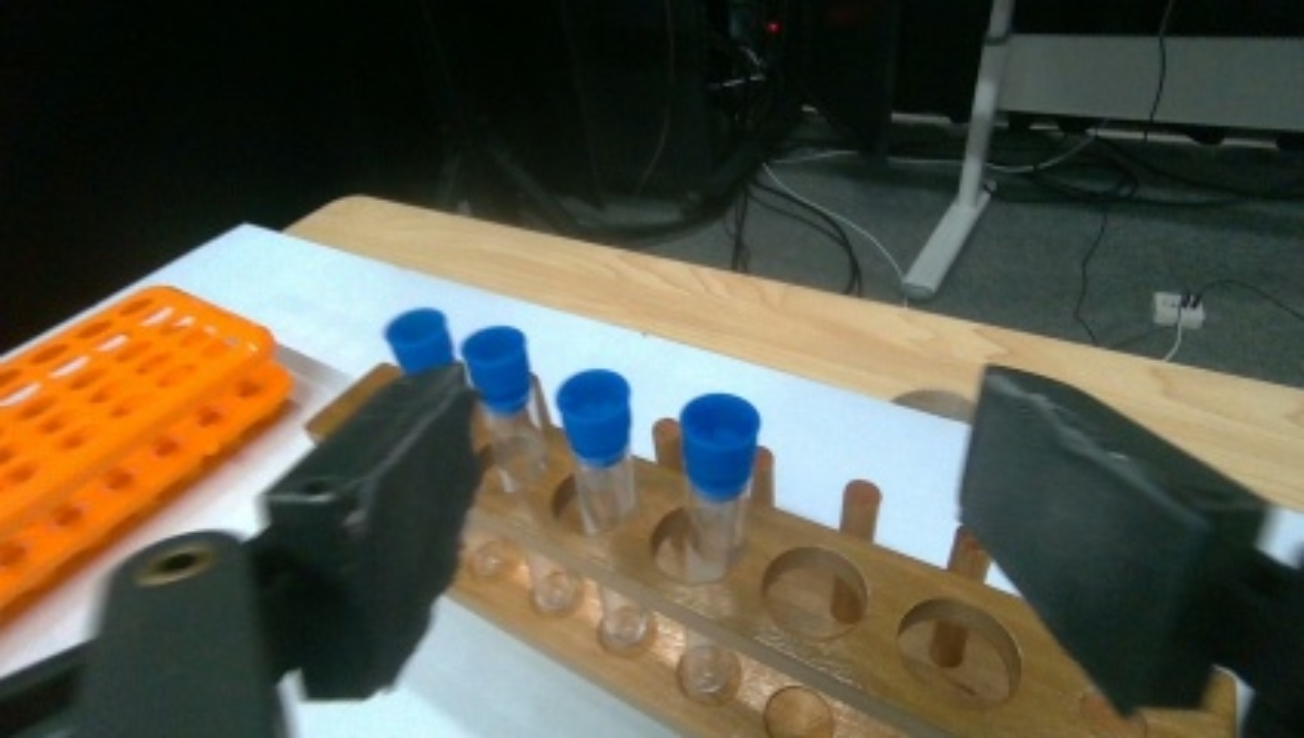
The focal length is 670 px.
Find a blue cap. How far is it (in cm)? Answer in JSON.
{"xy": [718, 419], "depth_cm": 14.0}
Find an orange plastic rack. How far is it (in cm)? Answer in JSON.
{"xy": [136, 392], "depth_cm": 30.8}
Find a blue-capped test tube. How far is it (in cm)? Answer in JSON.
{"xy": [595, 392], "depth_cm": 15.1}
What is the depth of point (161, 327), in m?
0.351
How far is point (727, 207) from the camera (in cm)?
174.5
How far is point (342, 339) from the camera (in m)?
0.404
